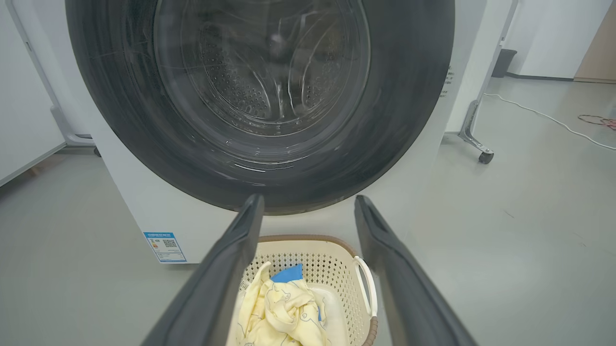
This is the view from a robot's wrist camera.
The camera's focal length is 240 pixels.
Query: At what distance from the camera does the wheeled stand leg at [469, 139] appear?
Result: Roughly 1089 mm.
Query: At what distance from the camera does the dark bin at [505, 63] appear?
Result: Roughly 2774 mm.
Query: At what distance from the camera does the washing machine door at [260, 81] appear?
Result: Roughly 380 mm.
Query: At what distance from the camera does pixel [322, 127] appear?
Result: Roughly 399 mm.
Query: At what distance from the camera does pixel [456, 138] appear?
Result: Roughly 1231 mm.
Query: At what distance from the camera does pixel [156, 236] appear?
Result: Roughly 500 mm.
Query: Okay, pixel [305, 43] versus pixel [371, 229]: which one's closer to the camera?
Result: Pixel [371, 229].
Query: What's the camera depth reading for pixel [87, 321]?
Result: Roughly 469 mm.
